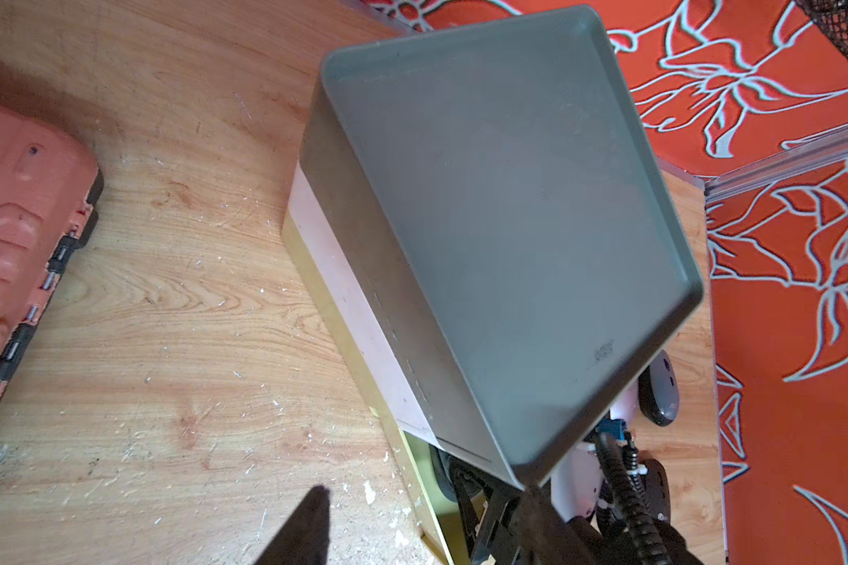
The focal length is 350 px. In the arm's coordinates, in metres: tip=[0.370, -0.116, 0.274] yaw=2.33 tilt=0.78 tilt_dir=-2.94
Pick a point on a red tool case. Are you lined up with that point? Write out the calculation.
Red tool case: pixel (8, 179)
Going straight down, the gripper lands at: (293, 411)
Gap right in the image: about -0.178 m
Gap up in the image: about 0.140 m
Image right, in the arm's axes = (cos(yaw), sin(yaw)) = (cos(2.33), sin(2.33)) = (-0.688, 0.725)
Image up, in the arm's axes = (-sin(yaw), cos(yaw)) = (-0.725, -0.688)
Move = gap right * image right + gap up * image up = -0.178 * (-0.688, 0.725) + 0.140 * (-0.725, -0.688) = (0.021, -0.225) m
Target = tip + move = (0.370, -0.116) + (0.021, -0.225) = (0.391, -0.341) m
Distance to move = sqrt(0.021^2 + (-0.225)^2) = 0.226 m
Lined up (within 0.02 m)? 0.226 >= 0.02, so no
